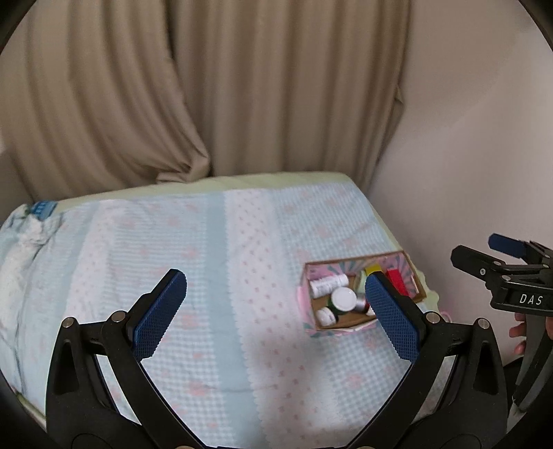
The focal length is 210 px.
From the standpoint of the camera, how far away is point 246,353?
41.9cm

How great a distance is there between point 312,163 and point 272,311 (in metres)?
0.764

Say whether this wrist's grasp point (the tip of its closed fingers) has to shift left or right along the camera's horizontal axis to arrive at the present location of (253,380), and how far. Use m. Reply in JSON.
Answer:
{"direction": "left", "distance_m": 0.054}

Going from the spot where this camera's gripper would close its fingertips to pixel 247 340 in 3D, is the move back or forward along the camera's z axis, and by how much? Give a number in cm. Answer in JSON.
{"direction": "forward", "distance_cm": 31.4}

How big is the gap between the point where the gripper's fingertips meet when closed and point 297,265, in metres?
0.497

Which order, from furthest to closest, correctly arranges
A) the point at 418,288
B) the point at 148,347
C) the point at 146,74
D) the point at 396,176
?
the point at 396,176
the point at 146,74
the point at 418,288
the point at 148,347

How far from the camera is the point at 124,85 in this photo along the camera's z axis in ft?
1.756

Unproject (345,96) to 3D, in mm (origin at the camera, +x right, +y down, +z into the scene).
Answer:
(303, -514, 812)

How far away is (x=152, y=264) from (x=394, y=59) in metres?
1.197

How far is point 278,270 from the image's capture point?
0.596 metres

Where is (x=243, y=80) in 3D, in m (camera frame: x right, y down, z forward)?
(-0.125, -0.498, 0.687)

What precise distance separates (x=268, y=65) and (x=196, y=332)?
0.886m

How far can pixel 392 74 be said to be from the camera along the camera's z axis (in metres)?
0.672

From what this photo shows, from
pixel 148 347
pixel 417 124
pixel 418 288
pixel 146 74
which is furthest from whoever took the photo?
pixel 417 124

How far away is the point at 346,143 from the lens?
962 millimetres

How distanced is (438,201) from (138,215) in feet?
3.743

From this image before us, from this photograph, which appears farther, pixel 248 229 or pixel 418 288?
pixel 248 229

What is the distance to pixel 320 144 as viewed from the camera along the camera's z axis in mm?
979

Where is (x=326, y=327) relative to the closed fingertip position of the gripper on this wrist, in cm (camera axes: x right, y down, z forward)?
(10.3, 20.6, 26.2)

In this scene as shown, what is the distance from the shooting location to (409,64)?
615 mm

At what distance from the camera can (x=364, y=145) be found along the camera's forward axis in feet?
3.118

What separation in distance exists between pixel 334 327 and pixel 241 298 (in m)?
0.254

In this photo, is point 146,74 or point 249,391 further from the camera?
point 146,74

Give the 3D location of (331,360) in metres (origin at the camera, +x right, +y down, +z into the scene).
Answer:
(0.130, 0.352, 0.409)

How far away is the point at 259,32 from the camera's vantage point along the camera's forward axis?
56.0cm

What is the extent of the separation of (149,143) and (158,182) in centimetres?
20.2

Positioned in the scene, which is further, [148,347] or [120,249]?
[120,249]
